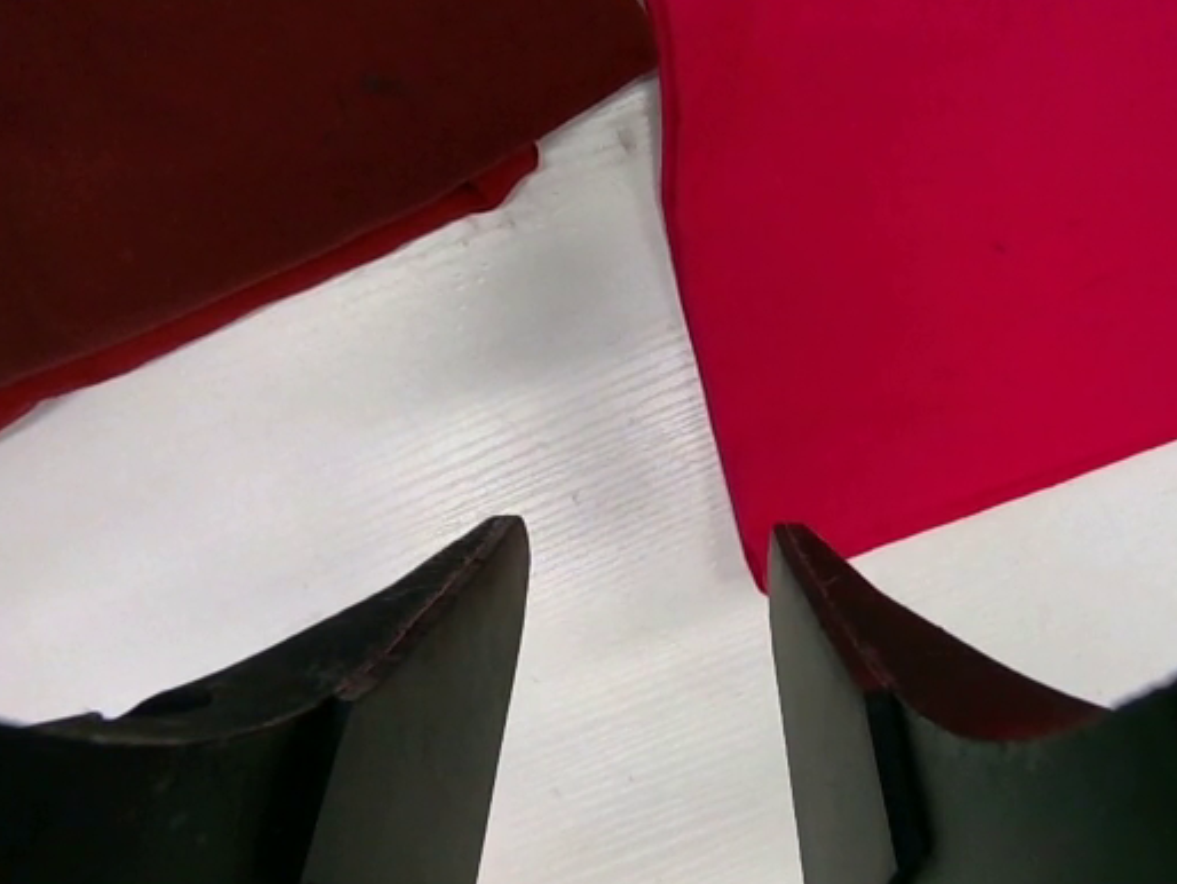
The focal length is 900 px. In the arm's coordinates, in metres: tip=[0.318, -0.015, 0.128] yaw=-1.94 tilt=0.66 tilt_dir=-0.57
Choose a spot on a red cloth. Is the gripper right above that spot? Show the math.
Red cloth: pixel (1043, 161)
Going straight down, the gripper lands at: (604, 405)
Gap right in the picture ≈ 0.123 m
Gap up in the picture ≈ 0.069 m
Picture right, in the arm's axes = (cos(yaw), sin(yaw)) = (cos(-1.94), sin(-1.94)) = (-0.361, -0.933)
Picture up, in the arm's axes = (-sin(yaw), cos(yaw)) = (0.933, -0.361)
Move = gap right × picture right + gap up × picture up = 0.123 × (-0.361, -0.933) + 0.069 × (0.933, -0.361) = (0.020, -0.140) m
Goal = tip + move = (0.318, -0.015) + (0.020, -0.140) = (0.338, -0.155) m
Distance to move = √(0.020² + (-0.140)²) = 0.141 m
Lined up (within 0.02 m)? 0.141 ≥ 0.02, so no
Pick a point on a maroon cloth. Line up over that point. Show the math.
Maroon cloth: pixel (227, 79)
Going straight down, the gripper lands at: (604, 405)
Gap right in the picture ≈ -0.077 m
Gap up in the picture ≈ 0.079 m
Picture right, in the arm's axes = (cos(yaw), sin(yaw)) = (cos(-1.94), sin(-1.94)) = (-0.361, -0.933)
Picture up, in the arm's axes = (-sin(yaw), cos(yaw)) = (0.933, -0.361)
Move = gap right × picture right + gap up × picture up = -0.077 × (-0.361, -0.933) + 0.079 × (0.933, -0.361) = (0.102, 0.043) m
Goal = tip + move = (0.318, -0.015) + (0.102, 0.043) = (0.420, 0.028) m
Distance to move = √(0.102² + 0.043²) = 0.111 m
Lined up before moving (within 0.02 m)? 0.111 ≥ 0.02, so no
